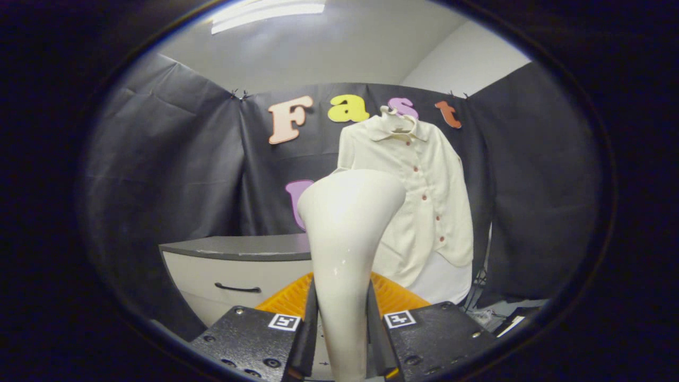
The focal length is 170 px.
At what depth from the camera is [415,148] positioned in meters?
0.47

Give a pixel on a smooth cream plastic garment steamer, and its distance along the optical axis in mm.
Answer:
[347,233], 113 mm

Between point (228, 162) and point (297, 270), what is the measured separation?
0.67 metres

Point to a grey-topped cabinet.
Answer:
[239,266]

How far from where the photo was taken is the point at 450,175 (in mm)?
477

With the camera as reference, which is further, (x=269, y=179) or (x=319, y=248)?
(x=269, y=179)

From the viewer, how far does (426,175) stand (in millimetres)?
453

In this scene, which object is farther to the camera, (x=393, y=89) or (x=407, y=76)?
(x=407, y=76)

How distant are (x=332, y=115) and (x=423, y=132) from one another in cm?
51.1

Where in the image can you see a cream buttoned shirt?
[424,196]

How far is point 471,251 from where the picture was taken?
396 millimetres

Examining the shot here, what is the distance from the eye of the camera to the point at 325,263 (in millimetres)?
110

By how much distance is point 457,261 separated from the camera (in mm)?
395

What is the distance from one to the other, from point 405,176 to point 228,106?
36.40 inches

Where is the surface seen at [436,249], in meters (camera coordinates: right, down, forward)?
(0.245, 0.155, 0.391)

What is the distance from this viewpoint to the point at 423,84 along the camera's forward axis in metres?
1.51

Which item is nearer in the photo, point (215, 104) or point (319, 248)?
point (319, 248)

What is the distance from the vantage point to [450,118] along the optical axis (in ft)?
2.94

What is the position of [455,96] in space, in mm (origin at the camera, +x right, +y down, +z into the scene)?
(1014, -1052, 1047)

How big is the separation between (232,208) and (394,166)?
26.34 inches
